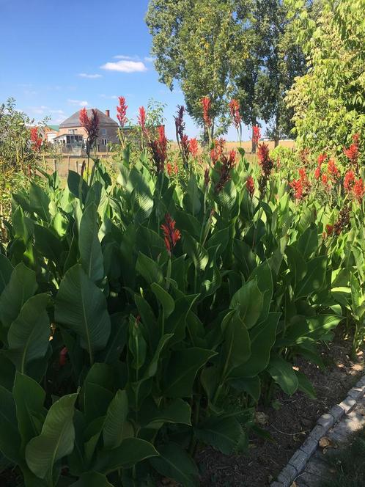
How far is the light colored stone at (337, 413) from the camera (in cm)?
291.2
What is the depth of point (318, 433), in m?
2.689
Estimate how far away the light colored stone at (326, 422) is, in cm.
281.1
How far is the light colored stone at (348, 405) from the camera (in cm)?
300.8
